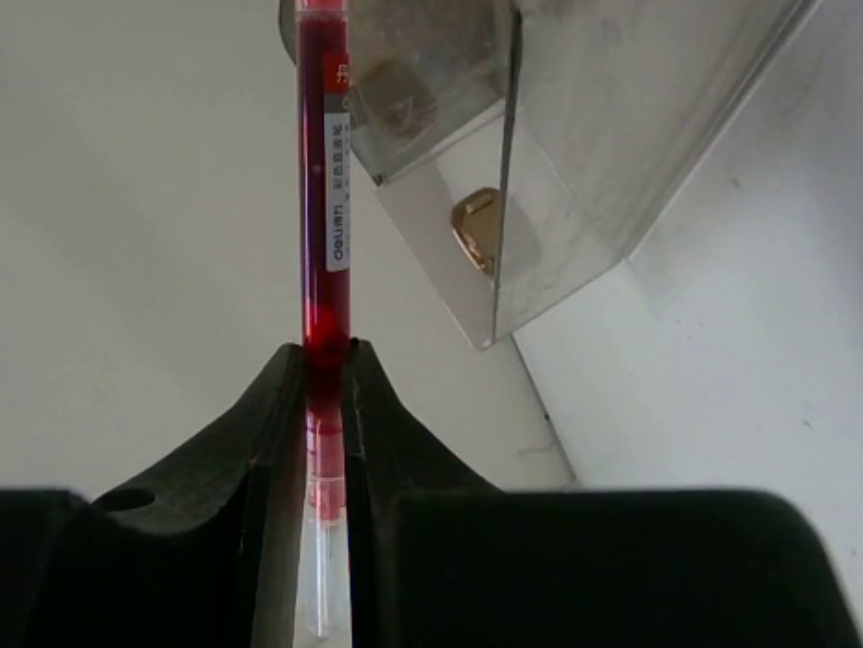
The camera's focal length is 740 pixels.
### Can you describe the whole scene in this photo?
A dark gripper holds a red pen with a white label upright between its two jaws. Behind it is a clear plastic container with a small shiny gold-brown object visible through it. The surfaces around them are plain and pale, in white and grey tones.

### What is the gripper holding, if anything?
A red pen

### In 3D, how far are the fingertips from the red pen at pixel (323, 124)?
5.2cm

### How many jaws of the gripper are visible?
Two gripper jaws are visible.

